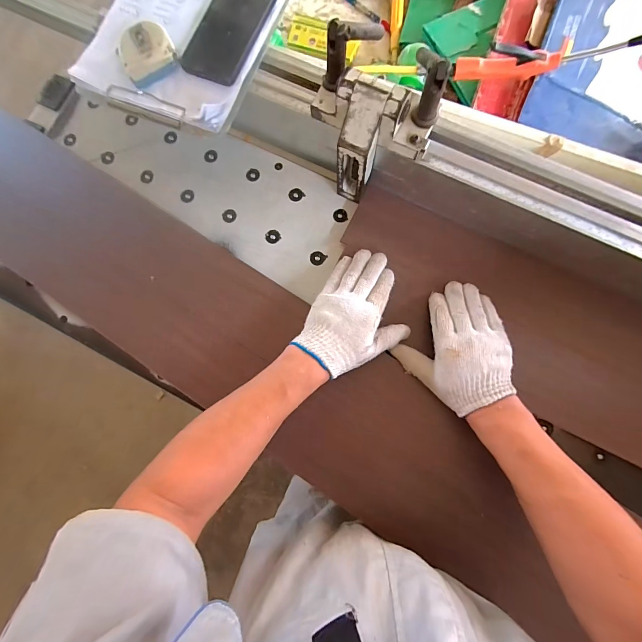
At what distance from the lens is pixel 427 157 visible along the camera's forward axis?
406mm

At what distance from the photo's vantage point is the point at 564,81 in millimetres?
520

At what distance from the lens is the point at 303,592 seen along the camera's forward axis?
299 mm

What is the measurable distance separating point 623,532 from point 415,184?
43.6 centimetres

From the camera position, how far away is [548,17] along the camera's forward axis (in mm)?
539

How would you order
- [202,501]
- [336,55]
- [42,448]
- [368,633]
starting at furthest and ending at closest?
1. [42,448]
2. [336,55]
3. [202,501]
4. [368,633]

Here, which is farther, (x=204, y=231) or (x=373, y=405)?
(x=204, y=231)

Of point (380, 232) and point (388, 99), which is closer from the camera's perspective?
point (388, 99)

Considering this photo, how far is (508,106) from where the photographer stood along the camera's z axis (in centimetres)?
53.1

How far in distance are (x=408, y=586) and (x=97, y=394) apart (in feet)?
5.488

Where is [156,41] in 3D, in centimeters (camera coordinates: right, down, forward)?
(-20.7, -35.1, 41.1)

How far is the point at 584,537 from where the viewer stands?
0.992ft

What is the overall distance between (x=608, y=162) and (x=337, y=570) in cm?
64.0

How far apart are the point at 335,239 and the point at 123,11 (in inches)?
16.99

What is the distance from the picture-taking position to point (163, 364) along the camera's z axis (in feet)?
1.562

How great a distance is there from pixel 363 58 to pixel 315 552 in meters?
0.824

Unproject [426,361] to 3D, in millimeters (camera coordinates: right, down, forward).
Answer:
(139, 54, 434)

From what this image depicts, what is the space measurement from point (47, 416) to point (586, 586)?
6.071 feet

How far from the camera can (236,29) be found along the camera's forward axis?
429mm

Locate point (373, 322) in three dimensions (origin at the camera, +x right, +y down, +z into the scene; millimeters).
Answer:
(66, 1, 412)

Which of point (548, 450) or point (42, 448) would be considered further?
point (42, 448)

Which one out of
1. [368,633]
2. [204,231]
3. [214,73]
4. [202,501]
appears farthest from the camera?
[204,231]

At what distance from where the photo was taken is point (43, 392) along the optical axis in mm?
1440
